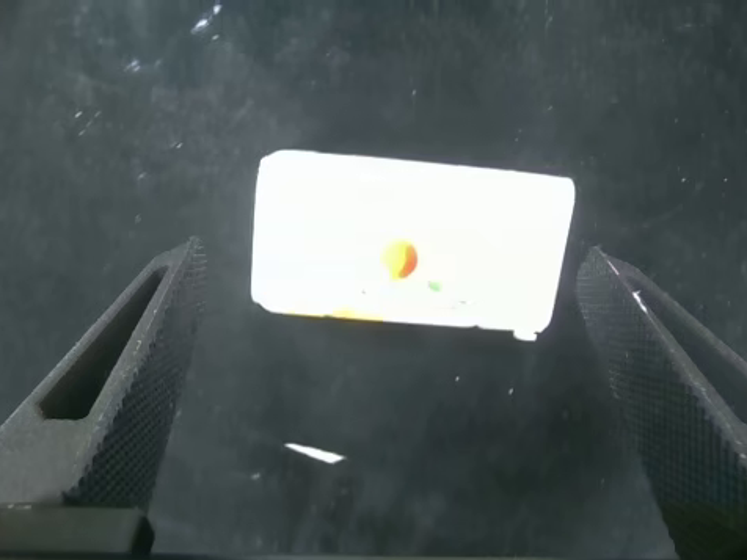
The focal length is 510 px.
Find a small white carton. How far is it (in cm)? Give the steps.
Position in the image: (413, 240)
Opposite edges: (252, 227), (563, 260)
Size in pixels = √((563 − 252)² + (260 − 227)²) = 313 px
True size ≈ 7.9 cm
Distance = focal length × true size ÷ size in pixels = 510 × 7.9 ÷ 313 = 12.9 cm
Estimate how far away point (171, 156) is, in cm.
15.8
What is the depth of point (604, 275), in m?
0.115
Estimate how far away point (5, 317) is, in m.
0.170
